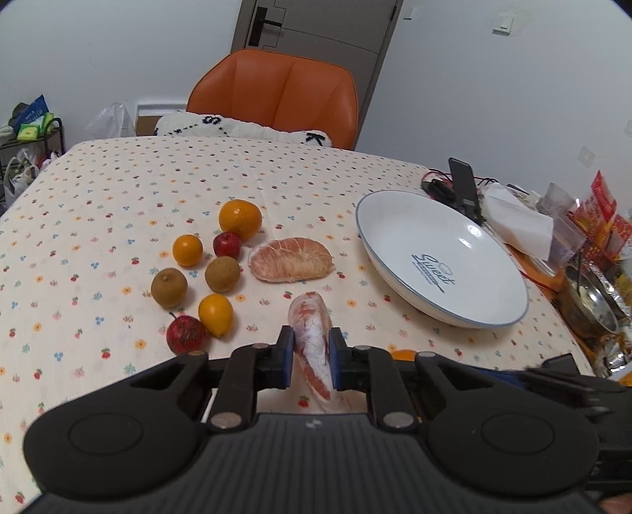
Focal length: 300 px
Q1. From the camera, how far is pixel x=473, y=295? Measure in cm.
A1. 27.7 cm

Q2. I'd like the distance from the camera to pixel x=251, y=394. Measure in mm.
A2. 71 mm

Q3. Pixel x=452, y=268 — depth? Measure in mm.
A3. 303 mm

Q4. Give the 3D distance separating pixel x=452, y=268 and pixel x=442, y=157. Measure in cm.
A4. 103.9 cm

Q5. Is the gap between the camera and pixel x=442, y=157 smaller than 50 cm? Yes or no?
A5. No

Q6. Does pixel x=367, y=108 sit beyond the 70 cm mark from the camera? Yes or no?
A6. Yes

